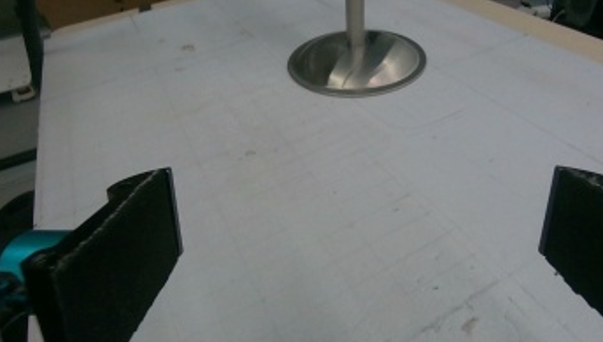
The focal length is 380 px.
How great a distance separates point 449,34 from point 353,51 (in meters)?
0.125

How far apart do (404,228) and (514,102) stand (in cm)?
17.6

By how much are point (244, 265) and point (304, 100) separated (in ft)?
0.592

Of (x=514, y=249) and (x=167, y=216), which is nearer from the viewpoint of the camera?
(x=167, y=216)

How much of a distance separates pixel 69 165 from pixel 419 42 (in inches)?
14.58

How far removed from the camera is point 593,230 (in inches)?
2.68

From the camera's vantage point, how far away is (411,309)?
0.201 m

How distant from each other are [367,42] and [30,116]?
172.9 cm

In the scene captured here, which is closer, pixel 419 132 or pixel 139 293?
pixel 139 293

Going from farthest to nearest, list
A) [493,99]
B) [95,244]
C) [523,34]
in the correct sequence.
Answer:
[523,34]
[493,99]
[95,244]

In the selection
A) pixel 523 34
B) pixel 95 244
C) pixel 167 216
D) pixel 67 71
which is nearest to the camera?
pixel 95 244

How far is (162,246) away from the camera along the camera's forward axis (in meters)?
0.083

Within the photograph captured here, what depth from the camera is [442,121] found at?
31.3cm

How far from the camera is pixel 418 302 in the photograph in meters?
0.203

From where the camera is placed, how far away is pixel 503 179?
259 millimetres

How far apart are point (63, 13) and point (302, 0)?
1622 millimetres

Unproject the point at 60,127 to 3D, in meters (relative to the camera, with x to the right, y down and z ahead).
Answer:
(-0.231, -0.042, 0.375)

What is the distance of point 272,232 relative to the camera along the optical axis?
251mm

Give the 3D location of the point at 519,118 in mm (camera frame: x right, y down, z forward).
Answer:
(181, -44, 306)

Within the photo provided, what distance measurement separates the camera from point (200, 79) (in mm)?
413

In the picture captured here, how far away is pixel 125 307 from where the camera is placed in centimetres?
7.1

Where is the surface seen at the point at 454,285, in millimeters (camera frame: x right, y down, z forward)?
(85, 63, 208)

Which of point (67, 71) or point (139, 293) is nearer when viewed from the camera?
point (139, 293)
